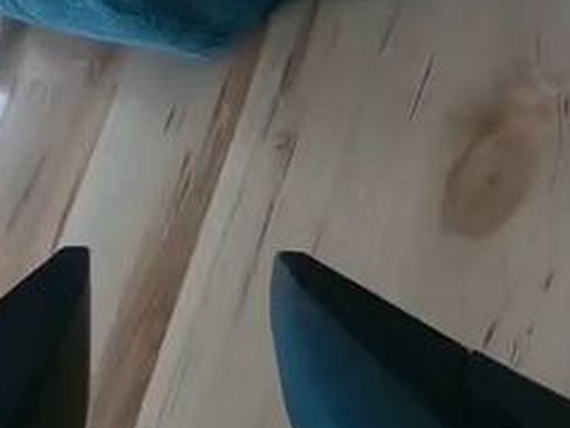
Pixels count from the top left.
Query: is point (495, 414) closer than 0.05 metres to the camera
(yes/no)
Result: No
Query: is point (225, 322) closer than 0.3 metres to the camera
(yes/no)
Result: Yes
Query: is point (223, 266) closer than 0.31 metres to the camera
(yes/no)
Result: Yes
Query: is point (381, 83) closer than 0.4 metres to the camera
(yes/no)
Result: Yes
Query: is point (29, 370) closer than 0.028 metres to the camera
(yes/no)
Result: No
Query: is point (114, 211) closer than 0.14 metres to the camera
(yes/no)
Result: No
